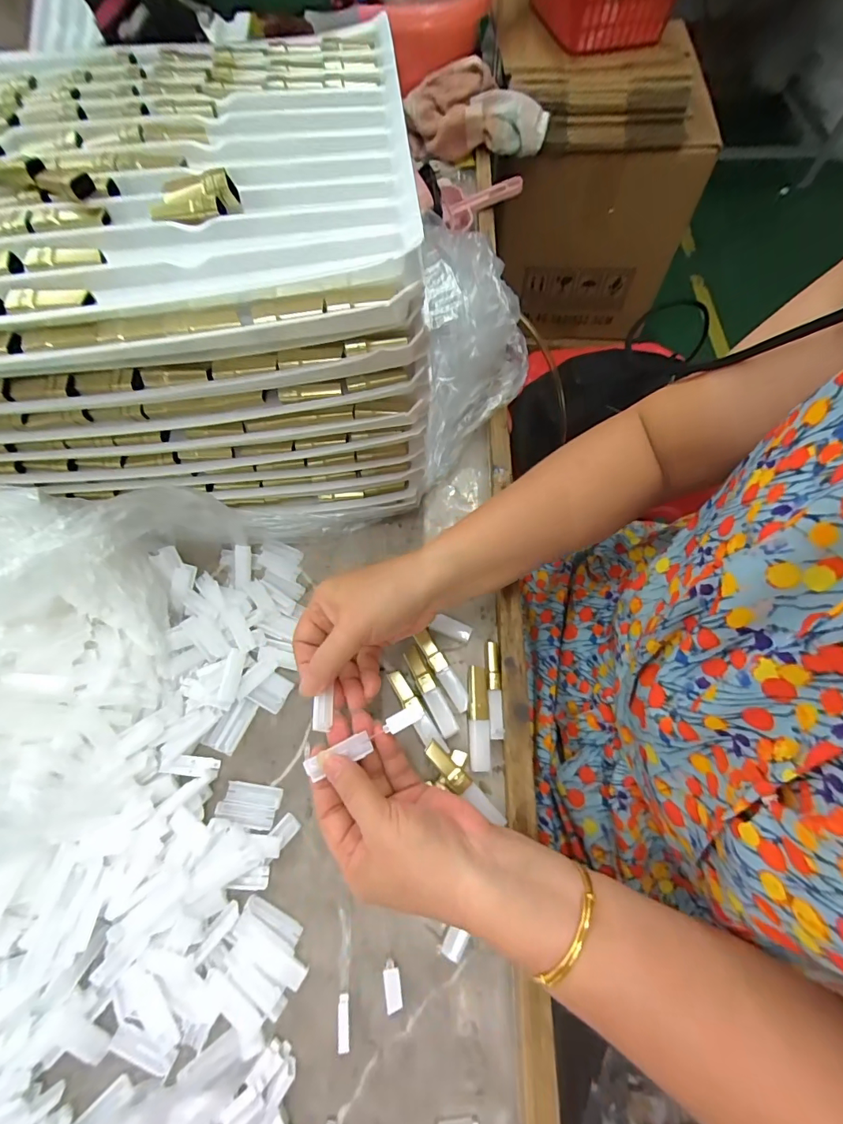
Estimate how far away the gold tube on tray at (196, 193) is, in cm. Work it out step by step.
Edge pixels: (150, 215), (238, 190)
Physical size ≈ 5.1 cm
Size in the image = √((238 - 150)² + (215 - 190)²) = 91 px
Focal length ≈ 450 px
Distance from the camera = focal length × physical size / size in the image = 450 × 5.1 / 91 = 25.2 cm
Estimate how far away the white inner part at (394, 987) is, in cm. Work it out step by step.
Edge pixels: (389, 959), (395, 1014)
Physical size ≈ 3.6 cm
Size in the image = √((395 - 389)² + (1014 - 959)²) = 55 px
Distance from the camera = focal length × physical size / size in the image = 450 × 3.6 / 55 = 29.5 cm
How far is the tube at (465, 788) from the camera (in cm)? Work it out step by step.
Edge pixels: (429, 742), (500, 826)
Physical size ≈ 7.8 cm
Size in the image = √((500 - 429)² + (826 - 742)²) = 110 px
Distance from the camera = focal length × physical size / size in the image = 450 × 7.8 / 110 = 31.9 cm
